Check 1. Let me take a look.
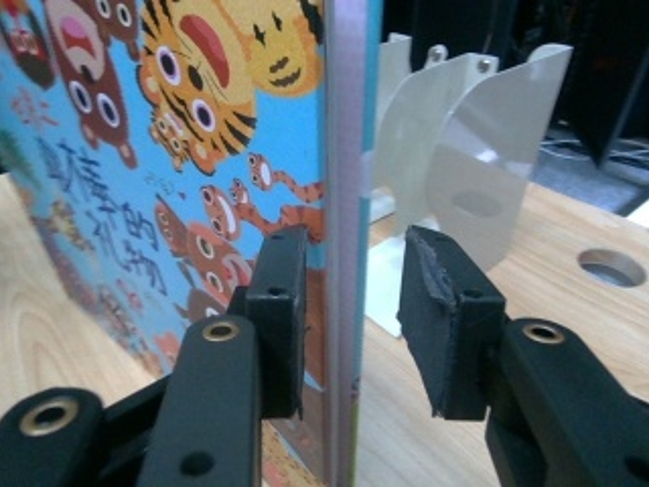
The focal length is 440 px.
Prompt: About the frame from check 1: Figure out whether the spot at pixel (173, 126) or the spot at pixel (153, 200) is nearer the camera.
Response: The spot at pixel (173, 126) is closest.

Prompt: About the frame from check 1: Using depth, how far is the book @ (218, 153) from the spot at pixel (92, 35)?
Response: I get 67 mm.

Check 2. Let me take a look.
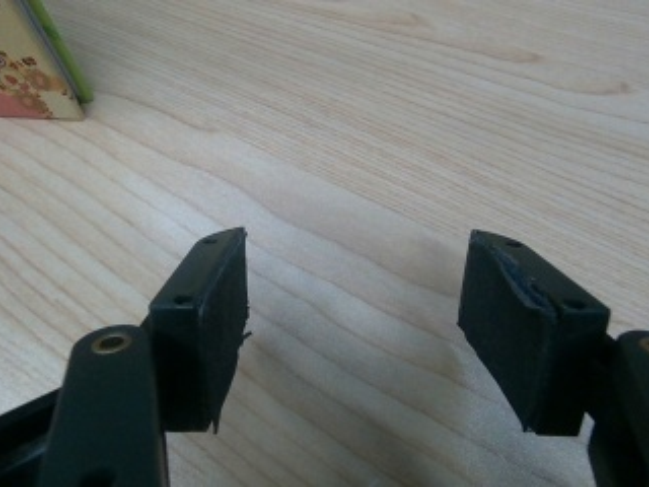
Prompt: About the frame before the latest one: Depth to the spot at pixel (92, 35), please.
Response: It's 149 mm away.

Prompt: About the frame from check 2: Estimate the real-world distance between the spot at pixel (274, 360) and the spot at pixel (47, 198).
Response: Somewhere around 91 mm.

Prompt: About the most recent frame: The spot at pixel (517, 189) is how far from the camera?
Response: 140 mm or so.

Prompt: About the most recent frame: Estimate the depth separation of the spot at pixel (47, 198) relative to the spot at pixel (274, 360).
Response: 24 mm, approximately.

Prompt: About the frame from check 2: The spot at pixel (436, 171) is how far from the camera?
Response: 144 mm.

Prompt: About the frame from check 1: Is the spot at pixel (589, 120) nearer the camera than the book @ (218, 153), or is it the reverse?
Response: That would be the book @ (218, 153).

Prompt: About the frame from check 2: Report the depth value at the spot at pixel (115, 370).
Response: Close to 59 mm.

